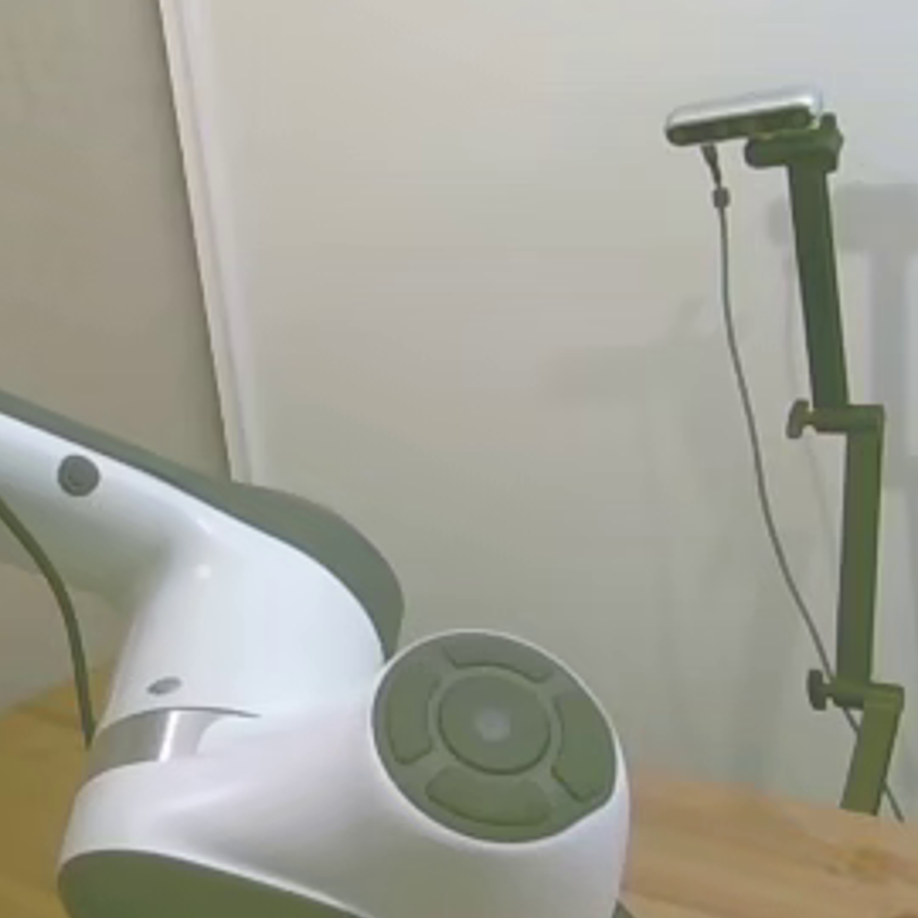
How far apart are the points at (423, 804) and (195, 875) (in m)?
0.075
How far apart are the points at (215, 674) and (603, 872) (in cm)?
13.4
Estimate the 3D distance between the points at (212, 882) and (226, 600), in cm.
9.9
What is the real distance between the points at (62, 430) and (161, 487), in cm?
3.9
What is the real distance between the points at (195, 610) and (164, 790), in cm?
7.0
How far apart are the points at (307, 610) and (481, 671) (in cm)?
8.3
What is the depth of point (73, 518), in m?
0.448
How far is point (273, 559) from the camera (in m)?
0.459
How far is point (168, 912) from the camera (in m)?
0.388
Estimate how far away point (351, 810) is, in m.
0.372
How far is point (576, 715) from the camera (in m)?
0.381
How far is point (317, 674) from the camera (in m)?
0.437
